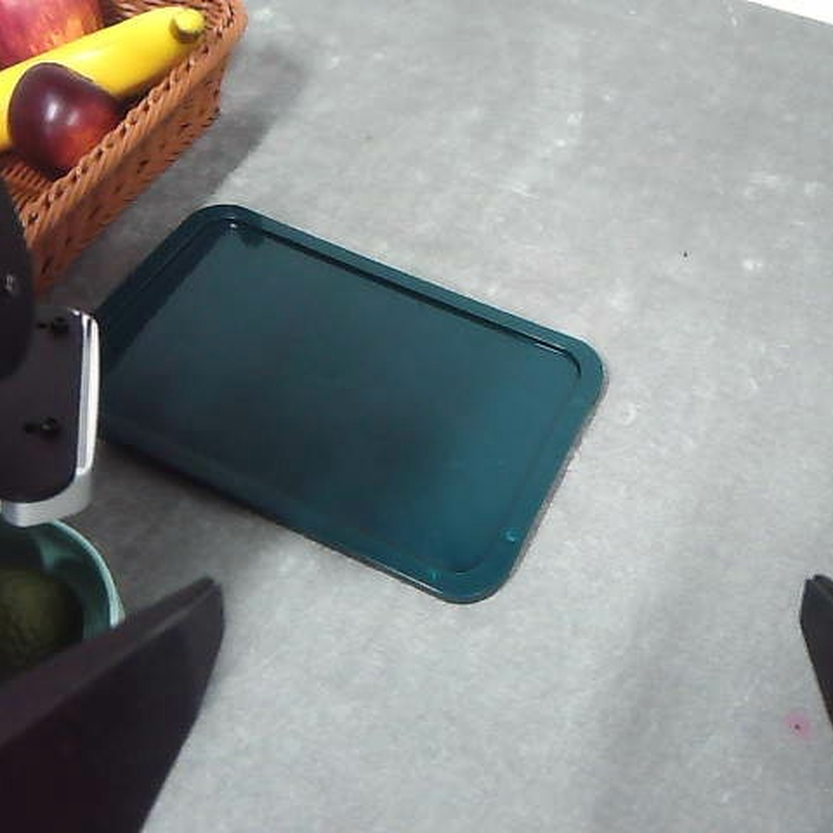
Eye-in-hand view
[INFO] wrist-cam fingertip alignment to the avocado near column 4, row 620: left 18.0 centimetres, then down 9.6 centimetres
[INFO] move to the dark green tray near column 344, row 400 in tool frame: left 8.9 centimetres, then down 7.1 centimetres, then forward 28.4 centimetres
